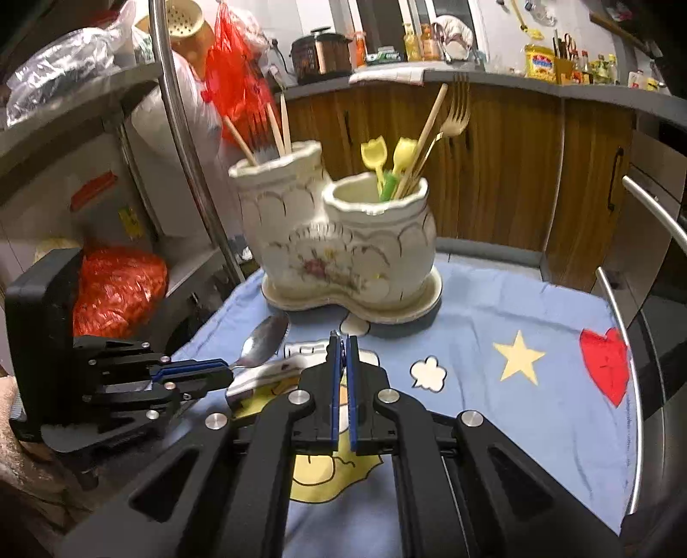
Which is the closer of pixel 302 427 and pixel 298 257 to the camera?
pixel 302 427

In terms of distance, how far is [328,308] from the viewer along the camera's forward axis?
26.7cm

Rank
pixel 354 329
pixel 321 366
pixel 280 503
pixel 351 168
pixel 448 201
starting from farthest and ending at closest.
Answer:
pixel 351 168
pixel 448 201
pixel 354 329
pixel 321 366
pixel 280 503

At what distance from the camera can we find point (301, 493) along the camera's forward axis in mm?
133

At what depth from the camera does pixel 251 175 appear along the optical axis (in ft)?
0.581

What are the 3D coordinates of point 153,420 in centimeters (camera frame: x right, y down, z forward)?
(-10.0, 7.4, 10.0)

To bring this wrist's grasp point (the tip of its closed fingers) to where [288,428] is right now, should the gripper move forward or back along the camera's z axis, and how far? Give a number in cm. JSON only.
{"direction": "back", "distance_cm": 6.3}

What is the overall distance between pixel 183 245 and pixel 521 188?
1.136 meters

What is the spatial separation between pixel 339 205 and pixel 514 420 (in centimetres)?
20.3

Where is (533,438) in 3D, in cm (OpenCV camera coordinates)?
(13.8, 11.2, 12.5)

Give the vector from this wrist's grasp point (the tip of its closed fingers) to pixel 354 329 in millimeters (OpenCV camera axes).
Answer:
(12, 8, 113)

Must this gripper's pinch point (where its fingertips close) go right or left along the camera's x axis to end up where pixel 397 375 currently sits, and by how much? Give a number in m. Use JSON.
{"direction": "right", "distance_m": 0.045}

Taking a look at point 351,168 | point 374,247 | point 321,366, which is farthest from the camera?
point 351,168

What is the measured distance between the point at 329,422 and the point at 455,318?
0.189 metres

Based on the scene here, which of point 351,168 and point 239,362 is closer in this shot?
point 239,362

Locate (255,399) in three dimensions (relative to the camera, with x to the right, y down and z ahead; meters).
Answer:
(-0.072, 0.100, 0.200)

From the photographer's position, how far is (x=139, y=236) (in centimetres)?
52.0

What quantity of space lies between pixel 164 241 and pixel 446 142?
100.3 centimetres

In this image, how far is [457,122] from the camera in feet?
0.551

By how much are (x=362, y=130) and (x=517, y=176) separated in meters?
0.629

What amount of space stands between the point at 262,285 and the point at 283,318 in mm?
103

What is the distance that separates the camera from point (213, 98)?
600 millimetres

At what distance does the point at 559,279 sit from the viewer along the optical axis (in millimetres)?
682

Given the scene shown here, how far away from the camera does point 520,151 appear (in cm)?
69.6

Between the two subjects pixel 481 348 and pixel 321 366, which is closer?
pixel 321 366

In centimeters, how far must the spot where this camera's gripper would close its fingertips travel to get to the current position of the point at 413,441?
7.2

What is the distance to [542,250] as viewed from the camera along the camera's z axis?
2.902 feet
